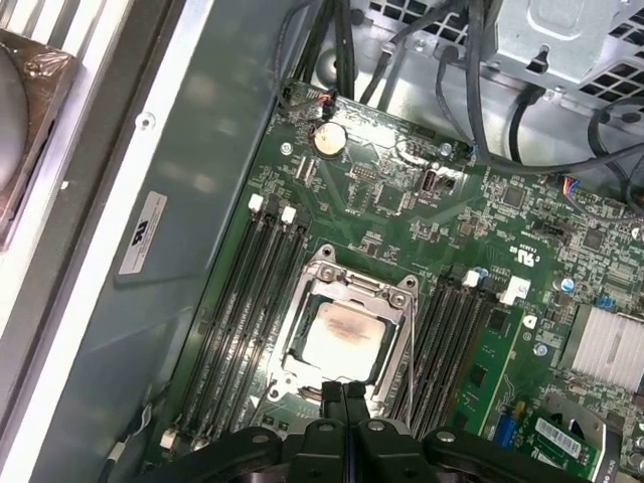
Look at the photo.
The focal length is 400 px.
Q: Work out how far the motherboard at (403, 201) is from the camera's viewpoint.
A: 252 millimetres
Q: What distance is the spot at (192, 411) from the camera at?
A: 243 millimetres
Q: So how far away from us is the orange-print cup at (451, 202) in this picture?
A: not in this picture
